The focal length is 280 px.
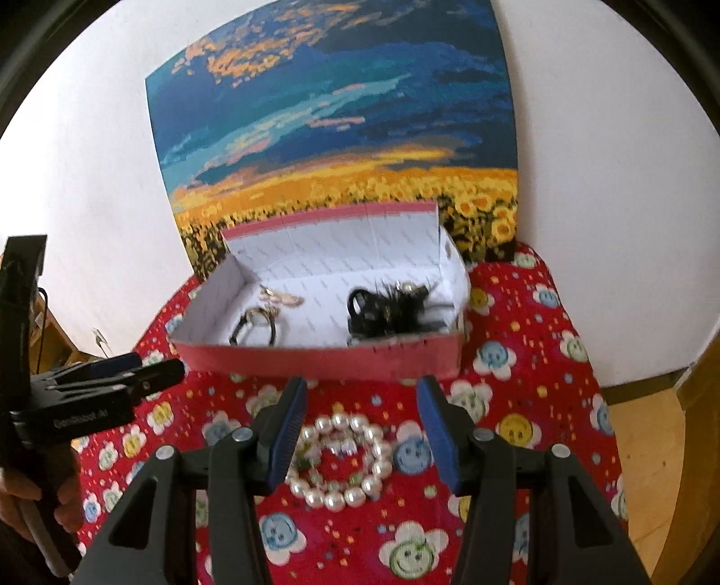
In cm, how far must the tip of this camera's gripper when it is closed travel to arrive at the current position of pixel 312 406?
10.1

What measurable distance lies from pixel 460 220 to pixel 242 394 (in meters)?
0.301

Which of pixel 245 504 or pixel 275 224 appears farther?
pixel 275 224

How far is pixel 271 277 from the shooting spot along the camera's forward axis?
374mm

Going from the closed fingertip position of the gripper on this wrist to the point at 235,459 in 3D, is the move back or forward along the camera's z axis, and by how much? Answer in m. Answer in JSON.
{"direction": "back", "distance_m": 0.066}

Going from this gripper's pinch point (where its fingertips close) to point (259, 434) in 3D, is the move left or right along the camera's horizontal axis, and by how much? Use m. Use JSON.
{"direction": "left", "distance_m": 0.033}

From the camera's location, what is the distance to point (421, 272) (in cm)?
32.3

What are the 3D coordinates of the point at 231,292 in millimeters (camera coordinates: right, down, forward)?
(-178, -27, 352)

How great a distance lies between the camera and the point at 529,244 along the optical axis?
13.68 inches

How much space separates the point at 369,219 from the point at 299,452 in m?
0.241

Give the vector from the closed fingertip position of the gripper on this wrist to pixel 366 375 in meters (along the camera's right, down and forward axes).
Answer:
(0.004, 0.013, 0.084)

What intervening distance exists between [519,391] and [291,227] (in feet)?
0.969

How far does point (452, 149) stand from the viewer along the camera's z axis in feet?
0.833

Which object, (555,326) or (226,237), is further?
(226,237)

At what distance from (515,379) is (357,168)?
0.271 metres

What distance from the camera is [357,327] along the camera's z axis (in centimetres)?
22.2

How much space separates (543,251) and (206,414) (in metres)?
0.483

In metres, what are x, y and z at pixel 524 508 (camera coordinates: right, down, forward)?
(0.103, 0.124, 0.118)

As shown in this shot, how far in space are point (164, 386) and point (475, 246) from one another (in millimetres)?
347

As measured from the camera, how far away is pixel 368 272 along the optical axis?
13.46 inches

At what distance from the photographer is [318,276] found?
0.356 metres

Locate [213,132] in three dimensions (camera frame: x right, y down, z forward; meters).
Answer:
(-0.199, -0.242, 0.273)

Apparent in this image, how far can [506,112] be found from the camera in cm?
21.2

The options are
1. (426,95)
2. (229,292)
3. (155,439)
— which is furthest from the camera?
(229,292)

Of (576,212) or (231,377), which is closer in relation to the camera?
(231,377)

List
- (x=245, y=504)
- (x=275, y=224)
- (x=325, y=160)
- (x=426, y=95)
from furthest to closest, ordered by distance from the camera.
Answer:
(x=275, y=224), (x=325, y=160), (x=426, y=95), (x=245, y=504)

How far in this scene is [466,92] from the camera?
21.0 cm
